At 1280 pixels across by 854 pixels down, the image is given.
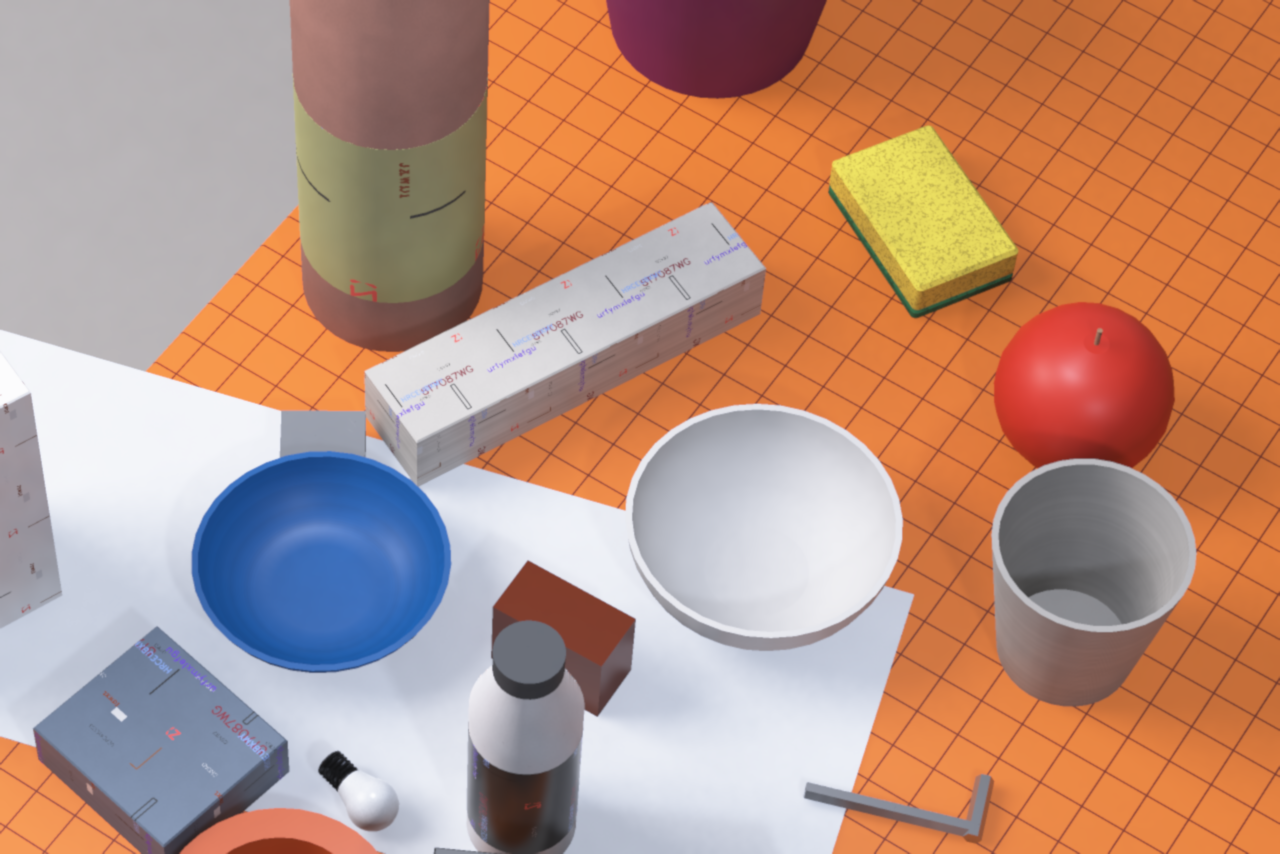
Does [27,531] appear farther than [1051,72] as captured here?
No

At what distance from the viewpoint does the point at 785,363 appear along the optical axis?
1.757m

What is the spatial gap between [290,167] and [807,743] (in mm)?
1141

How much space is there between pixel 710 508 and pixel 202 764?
0.273 m

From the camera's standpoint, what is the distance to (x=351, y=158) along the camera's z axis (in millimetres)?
1631

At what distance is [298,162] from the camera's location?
1.680 metres

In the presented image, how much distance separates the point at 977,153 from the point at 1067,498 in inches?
10.23

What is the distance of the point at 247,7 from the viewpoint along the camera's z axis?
9.064ft

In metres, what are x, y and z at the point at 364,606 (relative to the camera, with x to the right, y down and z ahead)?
(-0.126, 0.082, 1.663)

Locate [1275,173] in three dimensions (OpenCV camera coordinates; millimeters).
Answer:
(321, -128, 1839)

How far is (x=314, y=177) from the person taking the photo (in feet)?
5.458

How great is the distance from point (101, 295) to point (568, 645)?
1.073 metres

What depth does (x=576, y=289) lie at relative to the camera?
5.666ft

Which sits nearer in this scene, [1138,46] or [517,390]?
[517,390]

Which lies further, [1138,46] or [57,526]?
[1138,46]

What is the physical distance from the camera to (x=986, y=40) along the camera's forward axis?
1879 mm

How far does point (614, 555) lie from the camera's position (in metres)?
1.690
